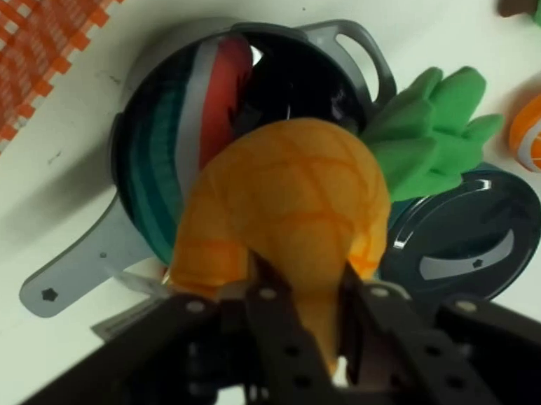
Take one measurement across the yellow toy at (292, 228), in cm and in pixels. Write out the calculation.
Real span ≈ 6.3 cm
Edges: (195, 186), (377, 265)
Apparent span = sqrt((377 - 195)^2 + (265 - 186)^2) = 198 px
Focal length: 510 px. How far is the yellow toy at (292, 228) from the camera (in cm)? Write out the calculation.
Distance from the camera = focal length * real span / apparent span = 510 * 6.3 / 198 = 16.2 cm
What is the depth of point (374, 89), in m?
0.235
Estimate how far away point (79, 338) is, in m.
0.357
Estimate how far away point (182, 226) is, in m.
0.171
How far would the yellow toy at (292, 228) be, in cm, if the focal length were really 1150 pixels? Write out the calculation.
Distance from the camera = focal length * real span / apparent span = 1150 * 6.3 / 198 = 36.6 cm
